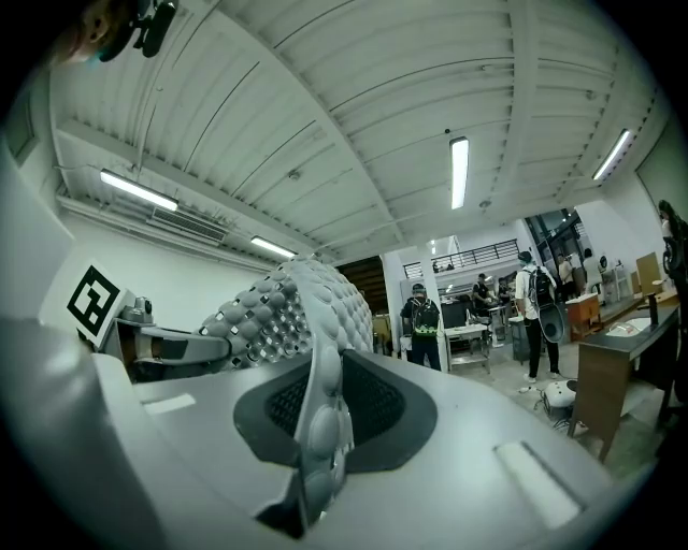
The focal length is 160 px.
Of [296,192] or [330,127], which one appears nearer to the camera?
[330,127]

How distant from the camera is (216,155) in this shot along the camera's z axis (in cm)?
131.9

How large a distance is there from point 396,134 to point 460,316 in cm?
321.8

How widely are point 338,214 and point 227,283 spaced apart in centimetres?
287.9

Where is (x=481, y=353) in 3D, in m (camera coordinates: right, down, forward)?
(2.477, 1.468, 2.166)

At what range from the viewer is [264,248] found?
3.614 meters

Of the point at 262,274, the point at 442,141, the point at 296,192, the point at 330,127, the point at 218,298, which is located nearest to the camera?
the point at 330,127

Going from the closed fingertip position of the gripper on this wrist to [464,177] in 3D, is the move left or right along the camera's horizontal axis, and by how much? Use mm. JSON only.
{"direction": "right", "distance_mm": 1440}

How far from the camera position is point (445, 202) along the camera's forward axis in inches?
93.63

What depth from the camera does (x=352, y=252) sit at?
4076 millimetres

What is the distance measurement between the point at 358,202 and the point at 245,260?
264.2cm

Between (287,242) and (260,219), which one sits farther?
(287,242)

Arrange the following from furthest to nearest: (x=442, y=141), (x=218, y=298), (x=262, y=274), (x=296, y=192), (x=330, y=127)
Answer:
(x=262, y=274) → (x=218, y=298) → (x=296, y=192) → (x=442, y=141) → (x=330, y=127)

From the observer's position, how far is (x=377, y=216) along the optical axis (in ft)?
9.092

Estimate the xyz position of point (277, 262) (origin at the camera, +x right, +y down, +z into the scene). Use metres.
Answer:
(-1.784, -0.242, 4.422)

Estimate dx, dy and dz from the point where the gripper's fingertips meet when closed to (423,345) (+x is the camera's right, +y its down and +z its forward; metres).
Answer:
(1.185, 1.015, 1.970)

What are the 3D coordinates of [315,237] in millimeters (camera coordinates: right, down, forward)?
(-537, -702, 3362)

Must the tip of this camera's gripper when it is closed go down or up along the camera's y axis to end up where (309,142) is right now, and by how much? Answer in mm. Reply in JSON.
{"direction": "up", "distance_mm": 1386}

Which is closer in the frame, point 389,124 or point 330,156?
point 389,124

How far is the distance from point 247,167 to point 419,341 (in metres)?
3.214

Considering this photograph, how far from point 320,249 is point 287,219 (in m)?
1.162

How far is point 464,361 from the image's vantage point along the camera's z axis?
84.21 inches

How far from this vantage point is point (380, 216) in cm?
277.5

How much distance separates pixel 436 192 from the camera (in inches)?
85.93

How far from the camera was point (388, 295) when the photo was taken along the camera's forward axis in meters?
3.631

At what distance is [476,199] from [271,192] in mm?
3364

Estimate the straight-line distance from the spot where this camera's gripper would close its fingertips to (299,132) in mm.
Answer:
1892
